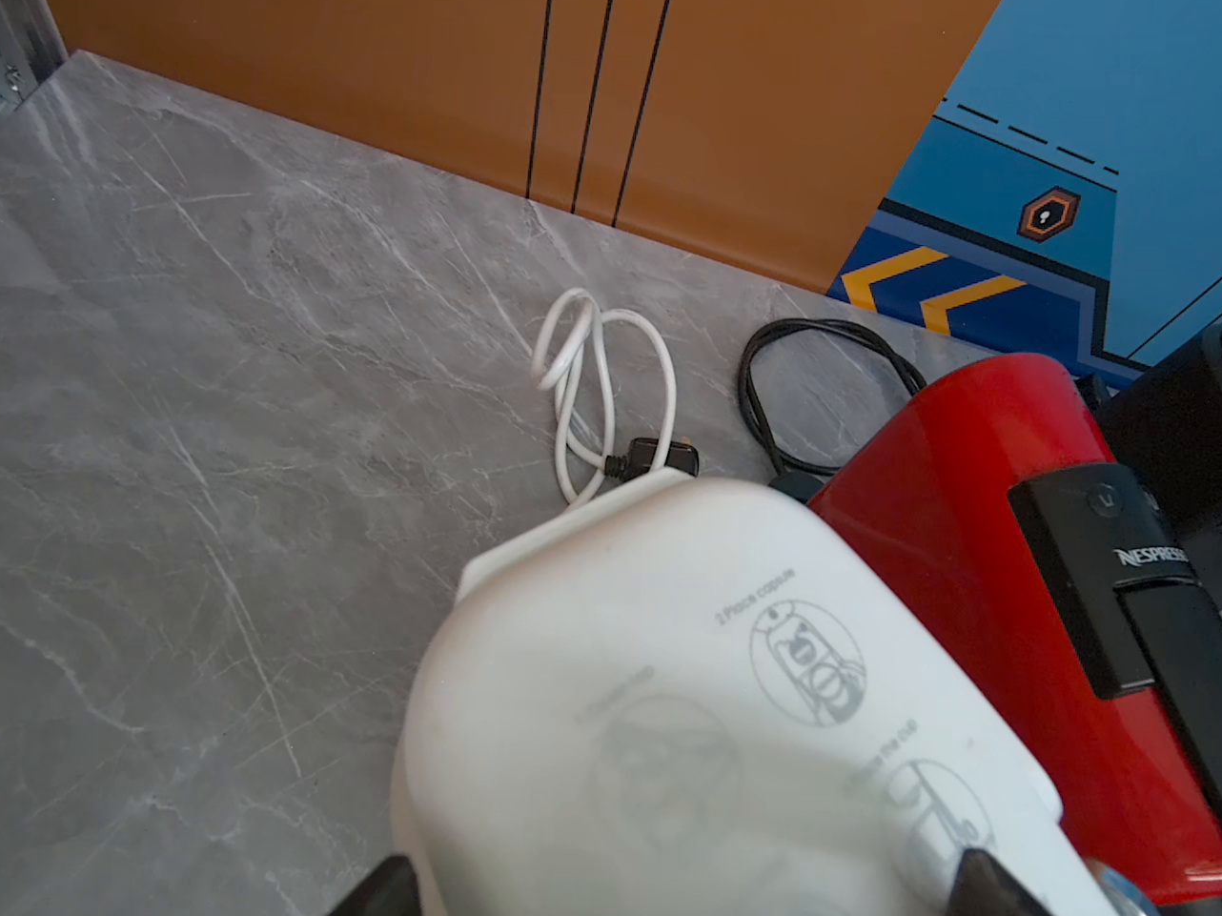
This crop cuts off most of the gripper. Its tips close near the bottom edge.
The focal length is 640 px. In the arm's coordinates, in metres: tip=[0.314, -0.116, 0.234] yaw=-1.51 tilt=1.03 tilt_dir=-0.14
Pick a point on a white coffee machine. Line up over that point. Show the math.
White coffee machine: pixel (683, 715)
Spot straight below the gripper: (688, 887)
Error right in the picture ≈ -0.002 m
Error up in the picture ≈ 0.023 m
Picture right, in the arm's axes = (cos(yaw), sin(yaw)) = (cos(-1.51), sin(-1.51)) = (0.061, -0.998)
Picture up, in the arm's axes = (-sin(yaw), cos(yaw)) = (0.998, 0.061)
Move = error right × picture right + error up × picture up = -0.002 × (0.061, -0.998) + 0.023 × (0.998, 0.061) = (0.023, 0.003) m
Goal = tip + move = (0.314, -0.116) + (0.023, 0.003) = (0.337, -0.113) m
Distance to move = √(0.023² + 0.003²) = 0.023 m
Lined up already (within 0.02 m)? 0.023 ≥ 0.02, so no
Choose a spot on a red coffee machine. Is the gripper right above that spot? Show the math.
Red coffee machine: pixel (1010, 597)
Spot straight below the gripper: (688, 887)
Error right in the picture ≈ 0.140 m
Error up in the picture ≈ 0.088 m
Picture right, in the arm's axes = (cos(yaw), sin(yaw)) = (cos(-1.51), sin(-1.51)) = (0.061, -0.998)
Picture up, in the arm's axes = (-sin(yaw), cos(yaw)) = (0.998, 0.061)
Move = error right × picture right + error up × picture up = 0.140 × (0.061, -0.998) + 0.088 × (0.998, 0.061) = (0.096, -0.134) m
Goal = tip + move = (0.314, -0.116) + (0.096, -0.134) = (0.410, -0.250) m
Distance to move = √(0.096² + (-0.134)²) = 0.165 m
Lined up (within 0.02 m)? 0.165 ≥ 0.02, so no
